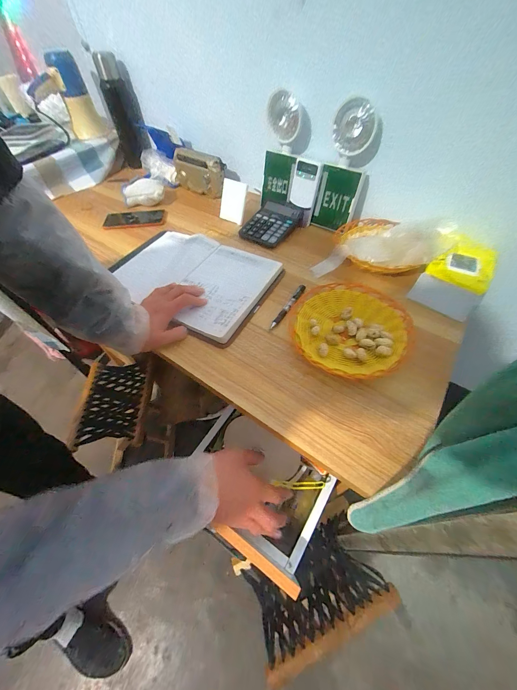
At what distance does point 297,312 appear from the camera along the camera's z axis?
1.634 feet

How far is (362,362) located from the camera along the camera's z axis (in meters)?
0.44

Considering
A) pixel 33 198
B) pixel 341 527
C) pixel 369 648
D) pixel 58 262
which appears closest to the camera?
pixel 33 198

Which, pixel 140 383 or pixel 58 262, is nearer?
pixel 58 262

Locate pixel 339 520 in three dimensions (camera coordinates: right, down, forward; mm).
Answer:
(206, 446, 670)

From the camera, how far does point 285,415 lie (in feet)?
1.33

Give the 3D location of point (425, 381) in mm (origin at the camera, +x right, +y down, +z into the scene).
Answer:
(274, 60, 433)

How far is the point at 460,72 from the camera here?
39.1 cm

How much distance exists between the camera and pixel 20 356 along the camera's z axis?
154.0 cm

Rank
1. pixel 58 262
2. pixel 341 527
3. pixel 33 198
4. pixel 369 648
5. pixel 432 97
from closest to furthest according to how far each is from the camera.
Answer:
pixel 33 198, pixel 58 262, pixel 432 97, pixel 341 527, pixel 369 648

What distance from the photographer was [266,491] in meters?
0.39

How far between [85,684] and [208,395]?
846 millimetres

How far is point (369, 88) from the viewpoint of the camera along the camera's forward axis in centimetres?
50.9

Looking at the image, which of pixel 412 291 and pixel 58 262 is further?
pixel 412 291

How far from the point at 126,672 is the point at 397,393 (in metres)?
1.07

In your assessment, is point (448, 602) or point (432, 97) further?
point (448, 602)

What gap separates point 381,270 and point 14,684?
1476 millimetres

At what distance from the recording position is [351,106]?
564 mm

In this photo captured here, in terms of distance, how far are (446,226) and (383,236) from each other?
120 millimetres

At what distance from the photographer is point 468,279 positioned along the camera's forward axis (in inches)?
19.49

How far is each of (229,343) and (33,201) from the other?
31.7 centimetres

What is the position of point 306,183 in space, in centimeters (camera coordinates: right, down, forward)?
(12.0, -40.3, 66.0)

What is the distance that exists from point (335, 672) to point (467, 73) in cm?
135.9
